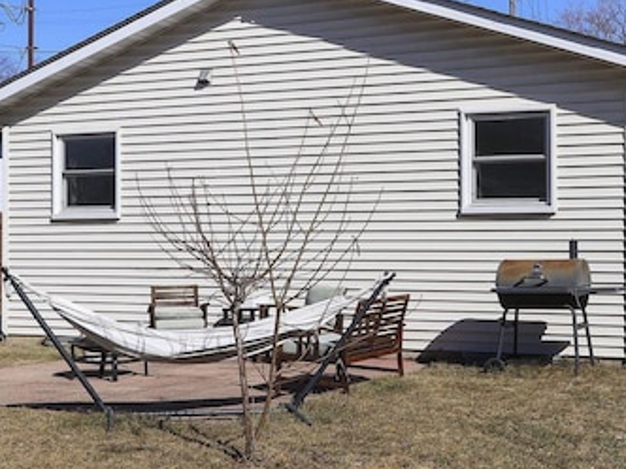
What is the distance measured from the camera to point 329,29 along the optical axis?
35.0ft

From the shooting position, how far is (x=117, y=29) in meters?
11.4

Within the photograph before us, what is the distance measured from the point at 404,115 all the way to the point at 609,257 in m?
2.54

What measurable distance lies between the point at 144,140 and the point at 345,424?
230 inches

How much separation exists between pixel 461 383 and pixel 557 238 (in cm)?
191

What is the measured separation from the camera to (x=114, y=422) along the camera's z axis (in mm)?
6988

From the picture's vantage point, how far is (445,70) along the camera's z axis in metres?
9.99

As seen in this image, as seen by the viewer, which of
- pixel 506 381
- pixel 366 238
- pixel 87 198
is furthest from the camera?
pixel 87 198

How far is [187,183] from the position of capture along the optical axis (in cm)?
1151

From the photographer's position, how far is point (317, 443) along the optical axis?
6.39 meters

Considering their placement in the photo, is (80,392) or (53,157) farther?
(53,157)

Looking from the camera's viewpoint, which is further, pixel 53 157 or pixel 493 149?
pixel 53 157

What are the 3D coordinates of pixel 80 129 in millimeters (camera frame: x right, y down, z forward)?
(-2749, -1262, 12230)

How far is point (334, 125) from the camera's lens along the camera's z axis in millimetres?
10646

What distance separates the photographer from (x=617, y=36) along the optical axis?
38.9 metres

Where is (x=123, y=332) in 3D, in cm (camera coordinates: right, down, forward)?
(-126, 65, 695)

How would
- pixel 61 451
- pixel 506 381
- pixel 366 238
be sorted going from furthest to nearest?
pixel 366 238 → pixel 506 381 → pixel 61 451

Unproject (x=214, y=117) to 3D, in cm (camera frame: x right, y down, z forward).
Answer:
(-110, -131, 1138)

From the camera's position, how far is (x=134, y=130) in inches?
467

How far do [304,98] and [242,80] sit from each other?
791mm

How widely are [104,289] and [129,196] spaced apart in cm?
114

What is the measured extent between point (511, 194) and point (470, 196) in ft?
1.36
